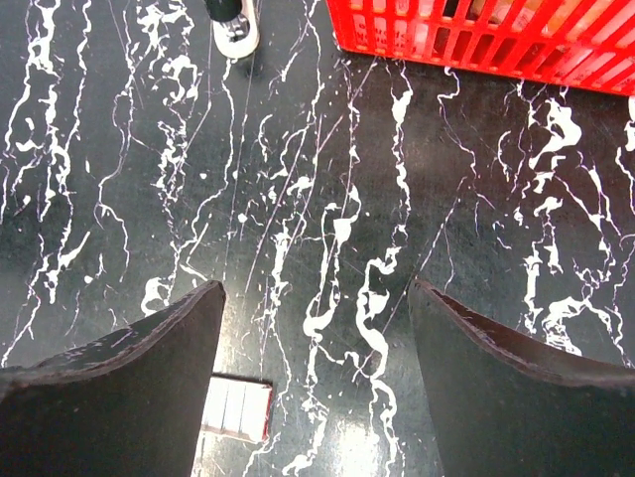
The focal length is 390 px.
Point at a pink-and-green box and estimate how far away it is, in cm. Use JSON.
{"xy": [236, 409], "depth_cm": 28.8}
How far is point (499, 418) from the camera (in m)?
0.076
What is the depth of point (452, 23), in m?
0.245
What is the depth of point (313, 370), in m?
0.292
